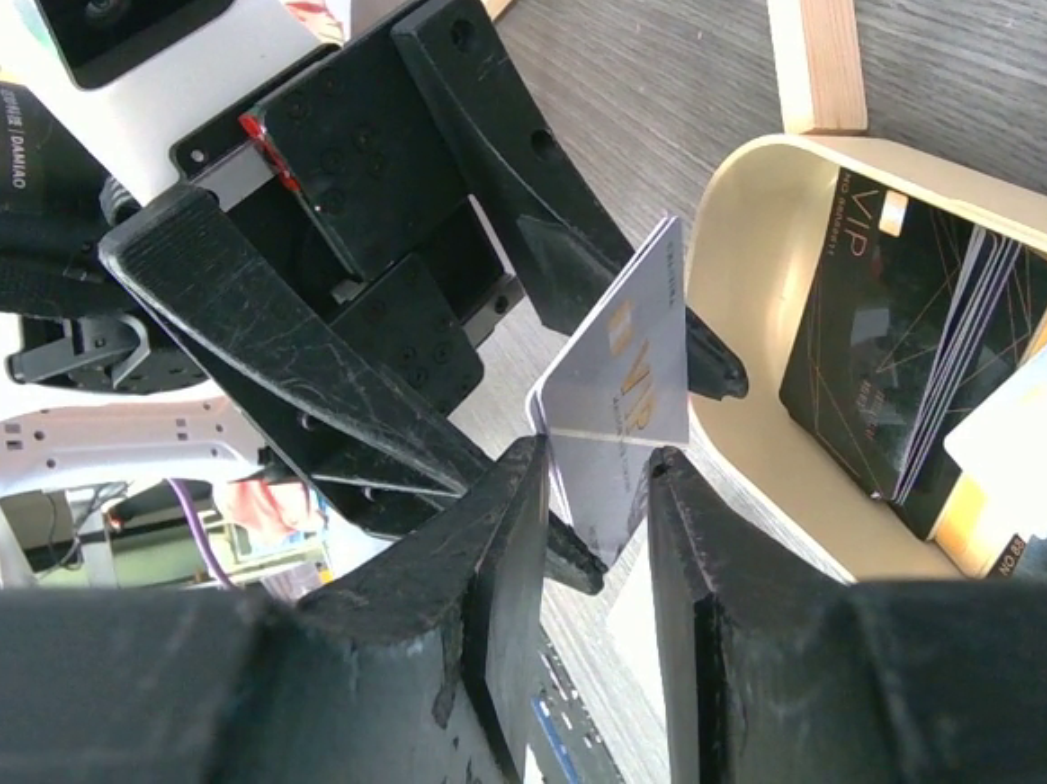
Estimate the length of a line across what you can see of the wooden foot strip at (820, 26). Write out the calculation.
True span ≈ 2.5 cm
Edges: (772, 32), (854, 22)
Apparent span = √((854 - 772)² + (32 - 22)²) = 83 px
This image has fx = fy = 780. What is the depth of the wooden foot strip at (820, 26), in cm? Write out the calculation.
Distance from the camera = focal length · true span / apparent span = 780 · 2.5 / 83 = 23.5 cm
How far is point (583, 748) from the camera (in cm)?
47.3
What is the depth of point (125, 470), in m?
0.507
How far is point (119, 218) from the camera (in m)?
0.212
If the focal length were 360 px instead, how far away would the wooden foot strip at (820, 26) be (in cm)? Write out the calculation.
Distance from the camera = focal length · true span / apparent span = 360 · 2.5 / 83 = 10.8 cm
